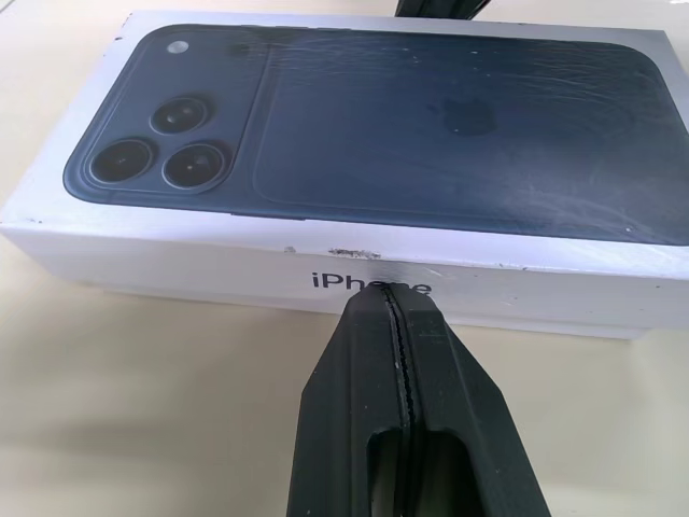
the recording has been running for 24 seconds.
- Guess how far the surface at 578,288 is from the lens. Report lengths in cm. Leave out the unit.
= 9.3
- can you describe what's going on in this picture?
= a white iphone box is lying on a pale cream surface, with a picture of a dark blue phone with three camera lenses on top. the box looks a bit scuffed along its front edge. black gripper parts show at the bottom and top of the view.
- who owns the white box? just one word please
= unknown
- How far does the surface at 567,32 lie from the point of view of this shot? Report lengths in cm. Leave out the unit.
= 12.8
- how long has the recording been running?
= 24 seconds
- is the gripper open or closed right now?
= it's open, with a black finger on either side of the box.
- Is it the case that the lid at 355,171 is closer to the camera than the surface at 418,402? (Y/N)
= N.
